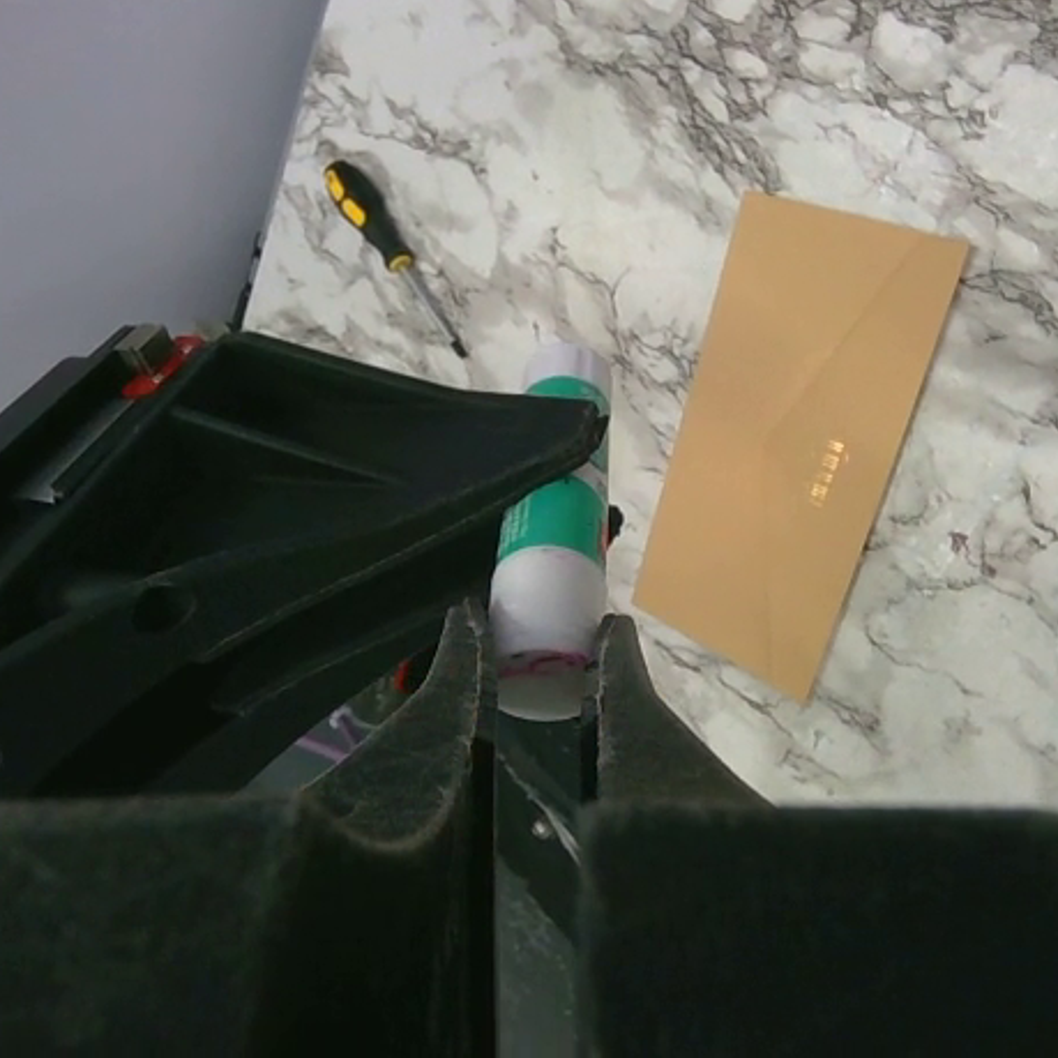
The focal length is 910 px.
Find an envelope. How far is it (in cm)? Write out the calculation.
Position in the image: (830, 307)
Edge pixels: (727, 658), (857, 218)
Size in pixels = √((857 − 727)² + (658 − 218)²) = 459 px
Actual size ≈ 21.9 cm
Depth = focal length × actual size ÷ size in pixels = 910 × 21.9 ÷ 459 = 43.4 cm
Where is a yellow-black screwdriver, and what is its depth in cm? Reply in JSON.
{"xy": [353, 192], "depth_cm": 56.4}
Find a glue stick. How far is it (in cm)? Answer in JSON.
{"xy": [549, 586], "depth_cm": 14.8}
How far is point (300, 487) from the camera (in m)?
0.165
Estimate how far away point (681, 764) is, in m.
0.085
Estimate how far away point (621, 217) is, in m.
0.468
